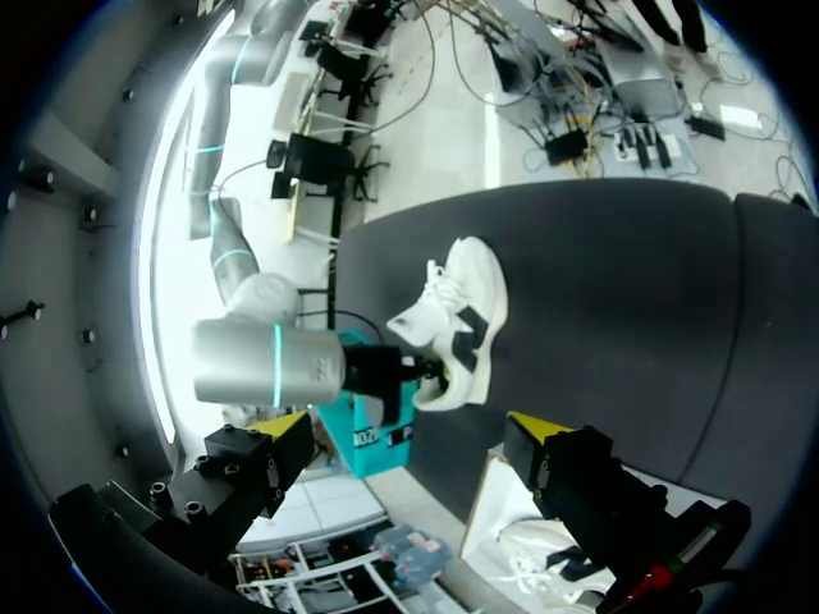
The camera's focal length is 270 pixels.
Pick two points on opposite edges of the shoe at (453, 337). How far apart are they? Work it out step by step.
True size ≈ 23.2 cm
Edges: (439, 266), (466, 403)
Size in the image = √((466 − 439)² + (403 − 266)²) = 140 px
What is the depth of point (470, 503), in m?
0.47
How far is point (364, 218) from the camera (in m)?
2.63
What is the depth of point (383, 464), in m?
0.63
